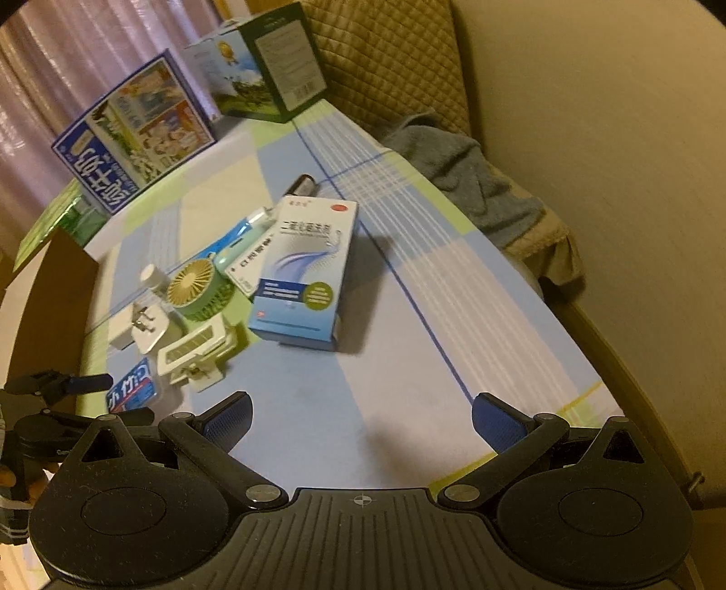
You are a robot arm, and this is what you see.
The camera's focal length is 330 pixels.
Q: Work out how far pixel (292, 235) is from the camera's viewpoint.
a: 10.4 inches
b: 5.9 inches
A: a: 10.4 inches
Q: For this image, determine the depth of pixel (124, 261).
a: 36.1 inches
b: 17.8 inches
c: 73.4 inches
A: b: 17.8 inches
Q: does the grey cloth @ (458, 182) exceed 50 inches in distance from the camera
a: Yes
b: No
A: b: No
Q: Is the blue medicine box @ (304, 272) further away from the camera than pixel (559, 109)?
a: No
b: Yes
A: a: No
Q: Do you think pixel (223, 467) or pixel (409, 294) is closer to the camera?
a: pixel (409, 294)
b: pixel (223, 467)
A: b: pixel (223, 467)
